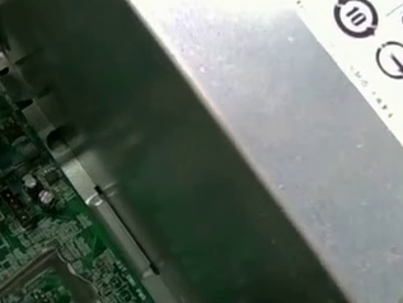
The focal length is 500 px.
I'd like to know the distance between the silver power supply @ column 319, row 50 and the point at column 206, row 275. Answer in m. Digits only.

0.076

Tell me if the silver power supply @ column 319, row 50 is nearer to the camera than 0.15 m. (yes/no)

yes

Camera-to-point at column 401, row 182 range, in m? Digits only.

0.070

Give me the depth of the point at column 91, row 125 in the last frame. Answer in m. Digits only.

0.144

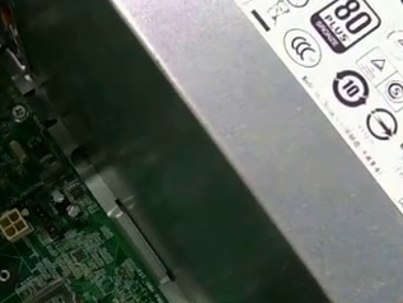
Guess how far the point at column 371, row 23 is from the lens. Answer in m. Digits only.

0.097

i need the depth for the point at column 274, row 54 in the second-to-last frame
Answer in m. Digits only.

0.071

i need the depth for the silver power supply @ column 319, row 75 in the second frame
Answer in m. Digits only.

0.092

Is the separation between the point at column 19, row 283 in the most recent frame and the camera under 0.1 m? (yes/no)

no

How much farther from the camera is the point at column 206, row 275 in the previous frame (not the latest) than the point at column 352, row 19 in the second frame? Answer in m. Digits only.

0.034

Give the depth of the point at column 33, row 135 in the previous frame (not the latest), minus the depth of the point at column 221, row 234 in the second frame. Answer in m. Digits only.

0.087

